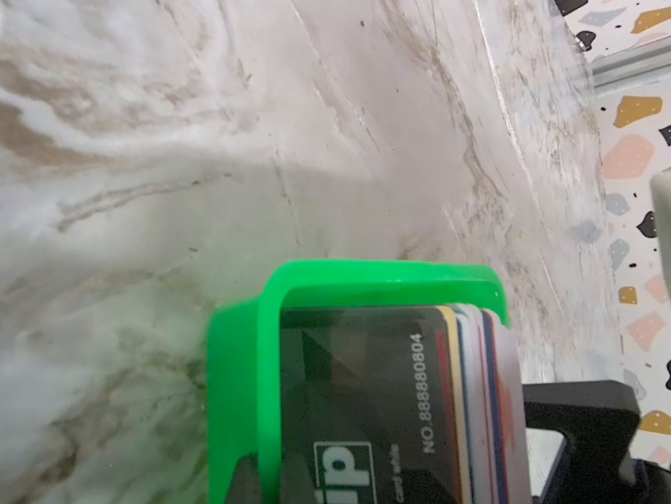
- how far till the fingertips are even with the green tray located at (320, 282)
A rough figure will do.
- 2cm
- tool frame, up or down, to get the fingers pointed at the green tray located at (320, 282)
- Up
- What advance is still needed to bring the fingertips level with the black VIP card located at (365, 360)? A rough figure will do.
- 3cm
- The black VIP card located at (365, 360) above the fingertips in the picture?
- Yes
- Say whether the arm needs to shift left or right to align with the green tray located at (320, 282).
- Right
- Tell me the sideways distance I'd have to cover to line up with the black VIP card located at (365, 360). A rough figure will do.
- 3cm to the right
